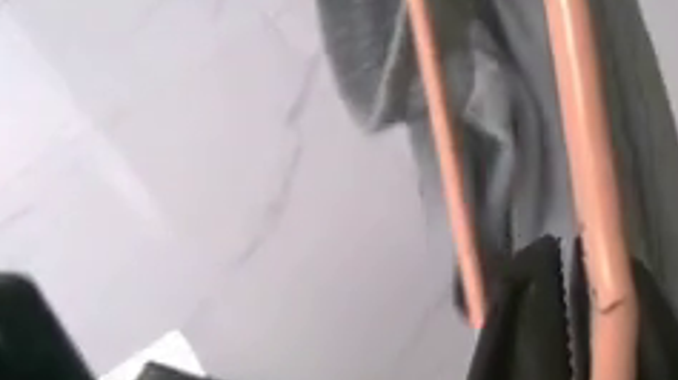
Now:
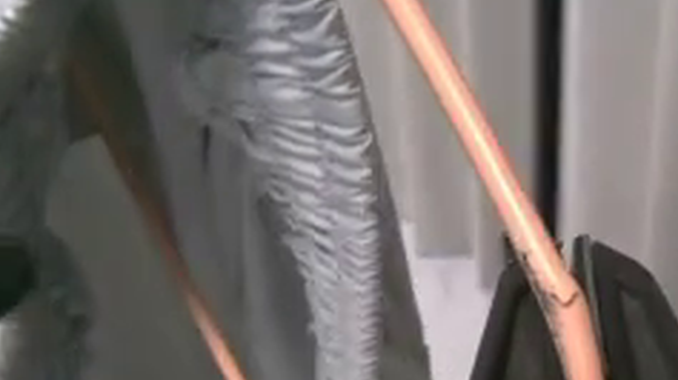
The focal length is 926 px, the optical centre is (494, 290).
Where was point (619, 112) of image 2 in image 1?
out of view
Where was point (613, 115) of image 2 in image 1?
out of view
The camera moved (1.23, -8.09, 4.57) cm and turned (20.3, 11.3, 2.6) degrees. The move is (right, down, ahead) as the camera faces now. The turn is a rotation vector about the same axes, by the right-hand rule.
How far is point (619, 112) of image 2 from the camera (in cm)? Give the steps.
In image 1: out of view, so can't triangulate
Depth ≈ 144.1 cm
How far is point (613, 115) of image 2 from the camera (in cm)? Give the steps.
In image 1: out of view, so can't triangulate
Depth ≈ 145.3 cm
